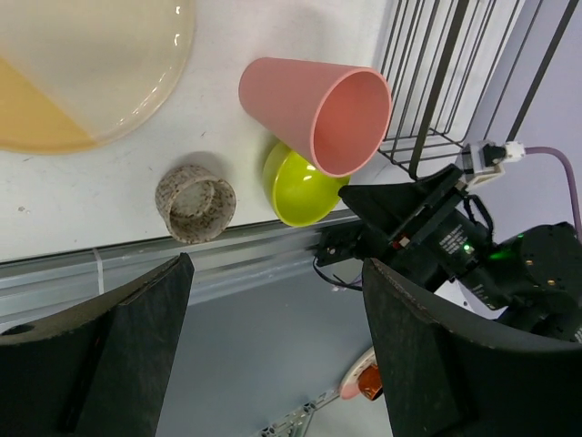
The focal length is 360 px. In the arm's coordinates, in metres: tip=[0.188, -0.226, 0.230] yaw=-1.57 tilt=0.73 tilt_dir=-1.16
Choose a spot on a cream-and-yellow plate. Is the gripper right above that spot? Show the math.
Cream-and-yellow plate: pixel (89, 67)
Going straight down, the gripper lands at: (117, 123)
Offset right in the picture ≈ -0.008 m
Offset up in the picture ≈ 0.044 m
Picture right, in the arm's axes = (cos(yaw), sin(yaw)) = (cos(-1.57), sin(-1.57)) = (0.001, -1.000)
Picture up, in the arm's axes = (-sin(yaw), cos(yaw)) = (1.000, 0.001)
Move = offset right × picture right + offset up × picture up = -0.008 × (0.001, -1.000) + 0.044 × (1.000, 0.001) = (0.044, 0.008) m
Target = tip + move = (0.188, -0.226) + (0.044, 0.008) = (0.232, -0.218) m
Distance to move = √(0.044² + 0.008²) = 0.045 m
Lined up (within 0.02 m)? 0.045 ≥ 0.02, so no
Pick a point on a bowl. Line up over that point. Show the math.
Bowl: pixel (302, 195)
Going straight down, the gripper lands at: (117, 123)
Offset right in the picture ≈ 0.177 m
Offset up in the picture ≈ -0.121 m
Picture right, in the arm's axes = (cos(yaw), sin(yaw)) = (cos(-1.57), sin(-1.57)) = (0.001, -1.000)
Picture up, in the arm's axes = (-sin(yaw), cos(yaw)) = (1.000, 0.001)
Move = offset right × picture right + offset up × picture up = 0.177 × (0.001, -1.000) + (-0.121) × (1.000, 0.001) = (-0.121, -0.177) m
Target = tip + move = (0.188, -0.226) + (-0.121, -0.177) = (0.067, -0.403) m
Distance to move = √((-0.121)² + (-0.177)²) = 0.214 m
Lined up to begin with (within 0.02 m)? 0.214 ≥ 0.02, so no
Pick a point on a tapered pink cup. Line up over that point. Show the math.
Tapered pink cup: pixel (336, 125)
Going straight down, the gripper lands at: (117, 123)
Offset right in the picture ≈ 0.172 m
Offset up in the picture ≈ -0.018 m
Picture right, in the arm's axes = (cos(yaw), sin(yaw)) = (cos(-1.57), sin(-1.57)) = (0.001, -1.000)
Picture up, in the arm's axes = (-sin(yaw), cos(yaw)) = (1.000, 0.001)
Move = offset right × picture right + offset up × picture up = 0.172 × (0.001, -1.000) + (-0.018) × (1.000, 0.001) = (-0.018, -0.172) m
Target = tip + move = (0.188, -0.226) + (-0.018, -0.172) = (0.170, -0.398) m
Distance to move = √((-0.018)² + (-0.172)²) = 0.173 m
Lined up to begin with (within 0.02 m)? 0.173 ≥ 0.02, so no
